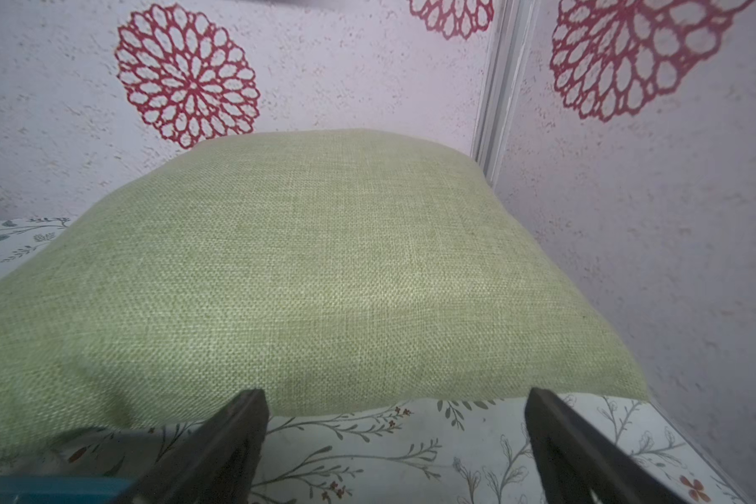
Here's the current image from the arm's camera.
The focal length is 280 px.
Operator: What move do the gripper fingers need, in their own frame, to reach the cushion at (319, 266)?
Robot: To get to the cushion at (319, 266): 4.4 cm to the left, 0.8 cm up and 7.4 cm forward.
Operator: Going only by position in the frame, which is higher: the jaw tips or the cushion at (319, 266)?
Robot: In the frame, the cushion at (319, 266) appears higher than the jaw tips.
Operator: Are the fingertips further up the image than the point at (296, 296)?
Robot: No.
